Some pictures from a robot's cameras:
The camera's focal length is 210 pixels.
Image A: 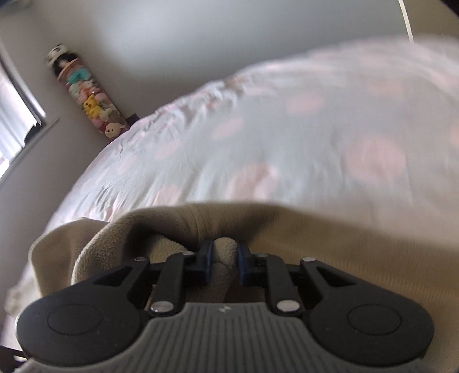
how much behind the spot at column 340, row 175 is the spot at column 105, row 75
approx. 1.252 meters
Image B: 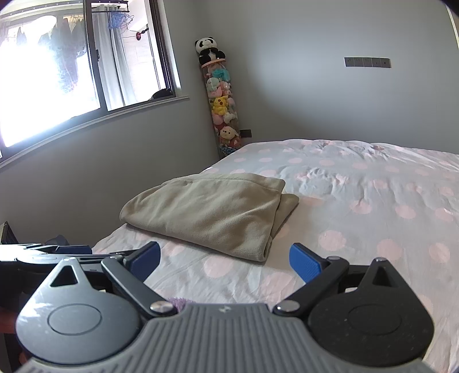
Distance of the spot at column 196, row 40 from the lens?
approx. 1.870 meters
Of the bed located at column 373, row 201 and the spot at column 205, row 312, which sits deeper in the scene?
the bed located at column 373, row 201
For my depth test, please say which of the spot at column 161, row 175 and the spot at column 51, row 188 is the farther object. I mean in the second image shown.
the spot at column 161, row 175
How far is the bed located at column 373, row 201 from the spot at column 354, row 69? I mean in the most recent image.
approx. 1.503 meters
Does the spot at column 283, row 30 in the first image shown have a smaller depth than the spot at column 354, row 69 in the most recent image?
yes
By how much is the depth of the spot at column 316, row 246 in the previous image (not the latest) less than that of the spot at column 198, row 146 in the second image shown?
1.956 meters
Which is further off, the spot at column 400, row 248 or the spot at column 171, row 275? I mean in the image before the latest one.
the spot at column 400, row 248
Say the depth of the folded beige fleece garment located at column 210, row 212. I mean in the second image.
approx. 0.576 meters
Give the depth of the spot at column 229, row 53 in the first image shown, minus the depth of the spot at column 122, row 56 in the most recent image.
-1.052 meters
